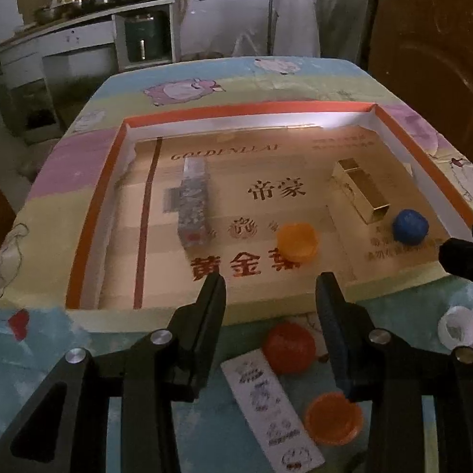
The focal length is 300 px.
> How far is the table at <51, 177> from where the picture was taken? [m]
0.258 metres or so.
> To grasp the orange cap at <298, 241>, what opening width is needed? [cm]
About 3.0 centimetres, judging by the image.
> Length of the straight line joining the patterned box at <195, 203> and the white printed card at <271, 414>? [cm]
About 14.9 centimetres apart.
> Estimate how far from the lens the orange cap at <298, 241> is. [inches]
Roughly 8.0 inches from the viewpoint.
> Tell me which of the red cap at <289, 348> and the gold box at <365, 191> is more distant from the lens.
The gold box is deeper.
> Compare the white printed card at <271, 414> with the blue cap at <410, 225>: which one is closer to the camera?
It looks like the white printed card is nearer.
